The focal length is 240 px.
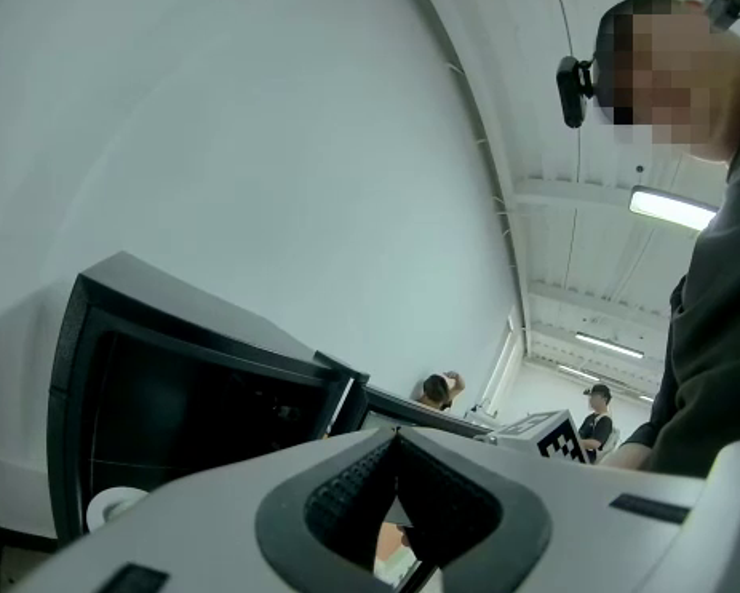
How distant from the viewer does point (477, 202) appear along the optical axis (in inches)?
66.80

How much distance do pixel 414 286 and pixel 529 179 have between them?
1506mm

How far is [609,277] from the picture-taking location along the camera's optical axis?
6.695 ft

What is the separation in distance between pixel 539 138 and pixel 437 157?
945 millimetres

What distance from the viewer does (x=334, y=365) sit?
390 millimetres

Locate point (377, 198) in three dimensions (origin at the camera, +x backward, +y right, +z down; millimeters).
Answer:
(-1006, 31, -422)

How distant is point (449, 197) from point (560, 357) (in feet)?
14.323

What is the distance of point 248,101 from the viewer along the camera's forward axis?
556mm

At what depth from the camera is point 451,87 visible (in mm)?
1181

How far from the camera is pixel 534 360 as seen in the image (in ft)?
13.661

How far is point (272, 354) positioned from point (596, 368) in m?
5.499

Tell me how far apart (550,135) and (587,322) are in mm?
3174

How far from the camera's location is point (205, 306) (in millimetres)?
349

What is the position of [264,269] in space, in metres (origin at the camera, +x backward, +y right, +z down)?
(-0.735, -0.332, -0.086)

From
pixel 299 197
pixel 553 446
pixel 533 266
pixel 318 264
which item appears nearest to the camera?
pixel 553 446

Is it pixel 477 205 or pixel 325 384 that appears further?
pixel 477 205

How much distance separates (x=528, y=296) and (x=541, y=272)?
569 mm

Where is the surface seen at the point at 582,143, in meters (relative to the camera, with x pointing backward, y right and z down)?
(-1.157, 1.447, -1.099)

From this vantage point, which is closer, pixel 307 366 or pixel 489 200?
pixel 307 366

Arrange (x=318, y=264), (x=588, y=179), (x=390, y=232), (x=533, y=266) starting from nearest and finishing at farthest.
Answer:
(x=318, y=264)
(x=390, y=232)
(x=588, y=179)
(x=533, y=266)

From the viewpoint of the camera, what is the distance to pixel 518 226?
209.8 centimetres

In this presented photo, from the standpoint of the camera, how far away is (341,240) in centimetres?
92.3

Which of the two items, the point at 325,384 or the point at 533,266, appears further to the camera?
the point at 533,266
